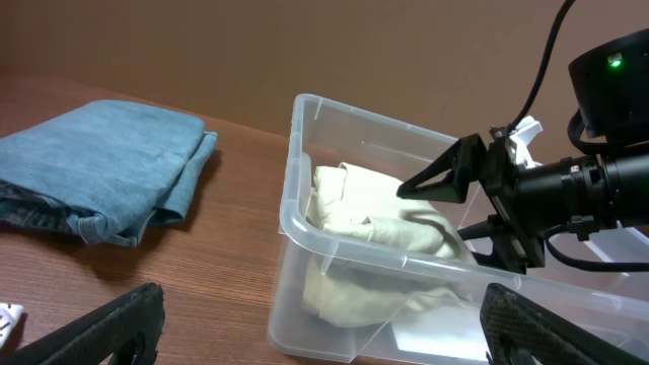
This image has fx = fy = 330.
**In three-dimensional space, how far apart are pixel (x=261, y=142) and pixel (x=464, y=97)?**
37.1 centimeters

**Can you tell me which is farther away, pixel (x=69, y=144) or pixel (x=313, y=87)?**
pixel (x=313, y=87)

**How much distance separates the camera from pixel (x=464, y=97)?**
59.0 centimeters

**Checking: how far is pixel (x=455, y=126) from my camera right now?**
62.0 centimeters

**Tell me if pixel (x=271, y=119) is nearer to the camera than 80 centimeters. Yes or no?**
yes

**Where along the depth axis is pixel (x=30, y=288), counting from the camera?**
24.2 centimeters

**If I'm looking through this camera, how far away is pixel (x=261, y=142)?**
56.0 centimeters

